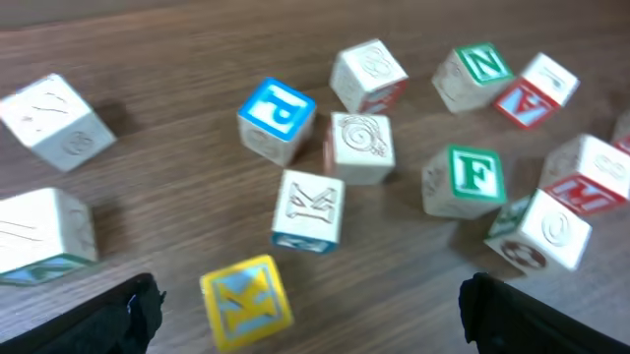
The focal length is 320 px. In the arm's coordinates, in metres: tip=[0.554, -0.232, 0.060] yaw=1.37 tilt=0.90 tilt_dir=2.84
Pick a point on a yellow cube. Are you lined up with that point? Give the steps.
Yellow cube: pixel (246, 301)
Spot straight below the gripper: (296, 305)
Offset right in the image ≈ -0.022 m
Offset up in the image ≈ 0.000 m
Image right, in the arm's axes = (cos(yaw), sin(yaw)) = (cos(1.37), sin(1.37)) = (0.199, 0.980)
Image up, in the arm's axes = (-sin(yaw), cos(yaw)) = (-0.980, 0.199)
Move = offset right × image right + offset up × image up = -0.022 × (0.199, 0.980) + 0.000 × (-0.980, 0.199) = (-0.004, -0.022) m
New position = tip + move = (0.554, -0.232) + (-0.004, -0.022) = (0.550, -0.254) m
Length of the move = √((-0.004)² + (-0.022)²) = 0.022 m
Lined up (within 0.02 m)? 0.022 ≥ 0.02, so no
